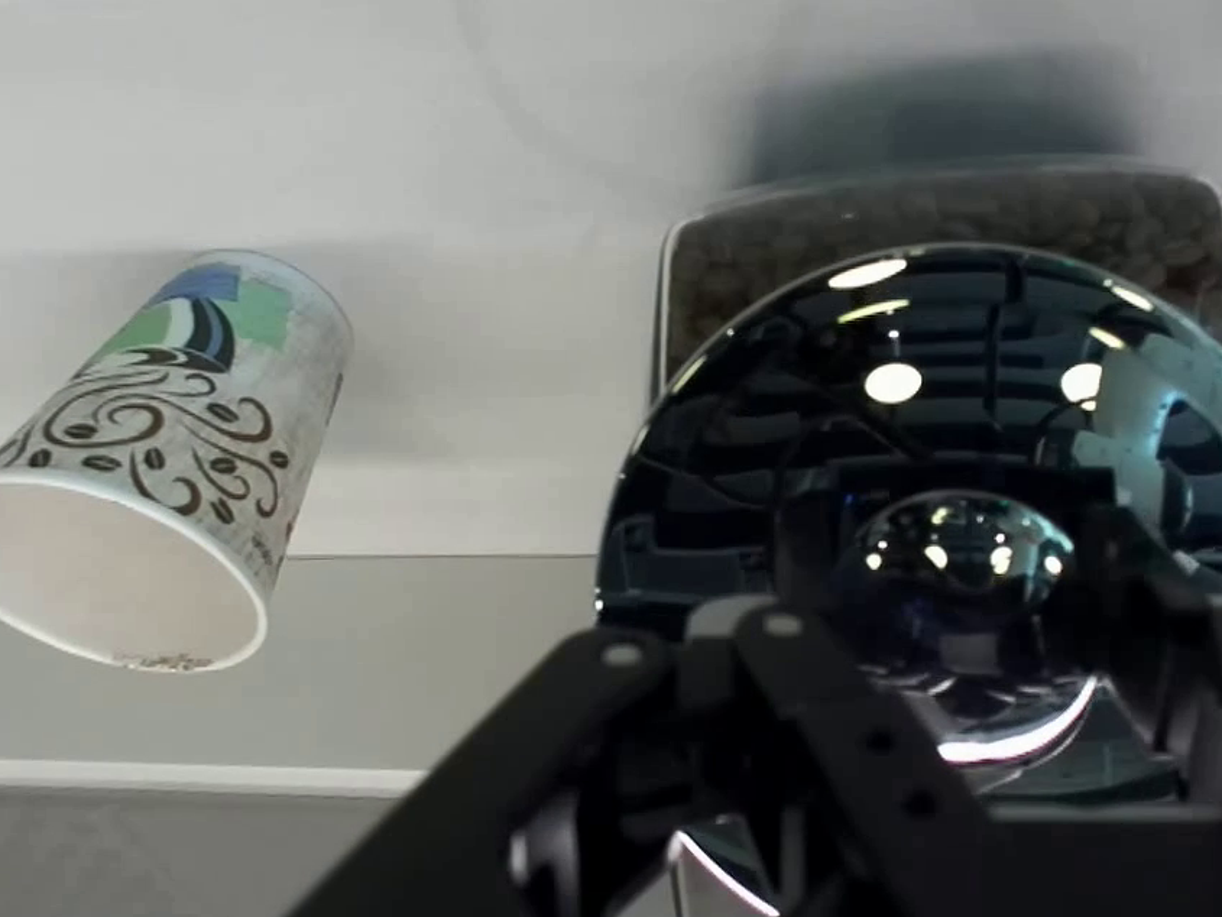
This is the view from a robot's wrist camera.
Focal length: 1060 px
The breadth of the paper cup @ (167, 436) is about 8 centimeters.
